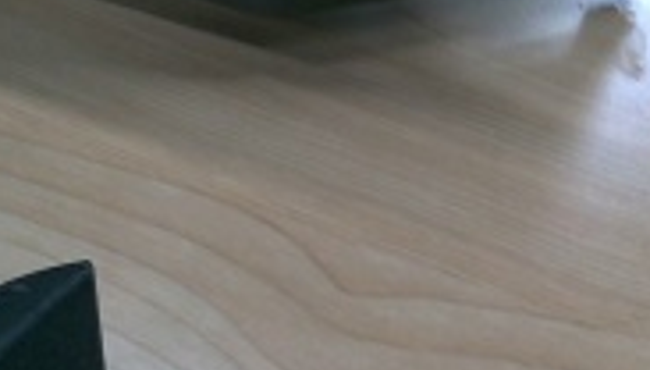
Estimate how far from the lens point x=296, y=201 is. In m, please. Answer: That's 0.195 meters.
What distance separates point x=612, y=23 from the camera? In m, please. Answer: Close to 0.259 meters.
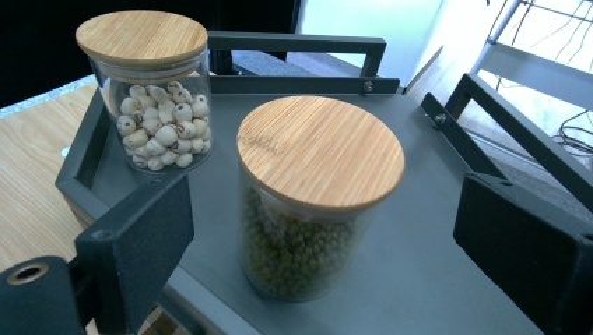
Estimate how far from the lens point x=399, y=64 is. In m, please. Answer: That's 1.629 meters.
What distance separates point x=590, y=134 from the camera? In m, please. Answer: Close to 1.674 meters.
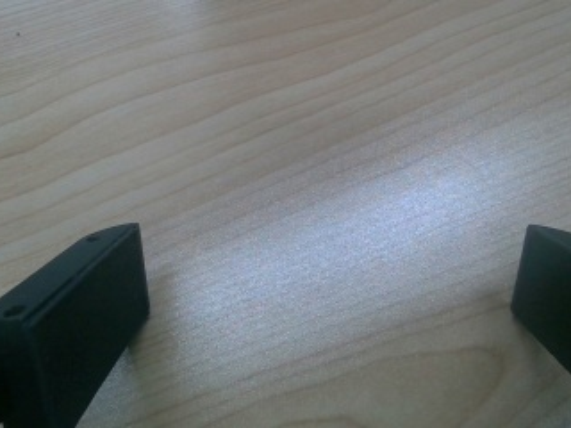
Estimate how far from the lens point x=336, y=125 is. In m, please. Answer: That's 0.125 meters.
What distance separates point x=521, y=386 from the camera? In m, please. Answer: Close to 0.090 meters.
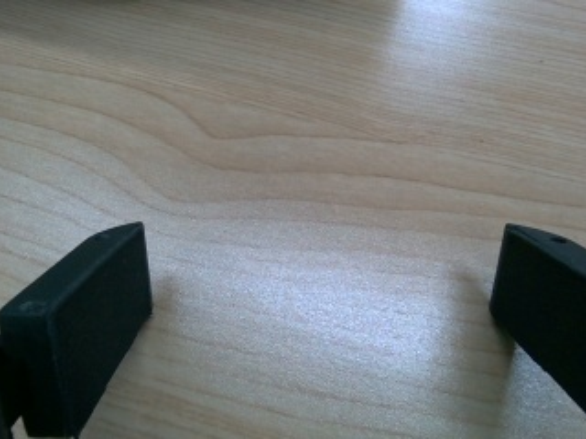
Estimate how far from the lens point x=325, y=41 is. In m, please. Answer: That's 0.148 meters.
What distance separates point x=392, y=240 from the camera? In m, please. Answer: Close to 0.111 meters.
